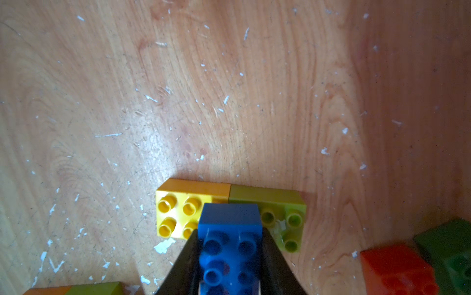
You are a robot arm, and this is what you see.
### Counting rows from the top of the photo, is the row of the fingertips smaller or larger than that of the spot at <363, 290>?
smaller

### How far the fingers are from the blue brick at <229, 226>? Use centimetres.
2.2 centimeters

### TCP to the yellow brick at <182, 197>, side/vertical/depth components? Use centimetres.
left by 3.3 centimeters, up by 1.0 centimeters, forward by 2.0 centimeters

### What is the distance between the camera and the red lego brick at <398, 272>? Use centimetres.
10.5 centimeters

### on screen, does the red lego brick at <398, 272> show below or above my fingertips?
below

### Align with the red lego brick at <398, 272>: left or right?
right

